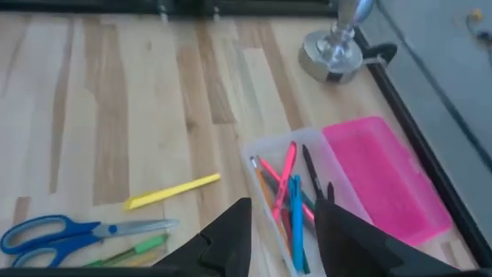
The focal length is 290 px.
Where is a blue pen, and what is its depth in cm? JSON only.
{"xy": [294, 181], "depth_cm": 41.9}
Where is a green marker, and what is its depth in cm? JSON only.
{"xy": [148, 244], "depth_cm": 36.0}
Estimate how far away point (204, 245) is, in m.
0.068
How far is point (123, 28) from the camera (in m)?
0.548
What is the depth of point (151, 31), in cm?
55.8
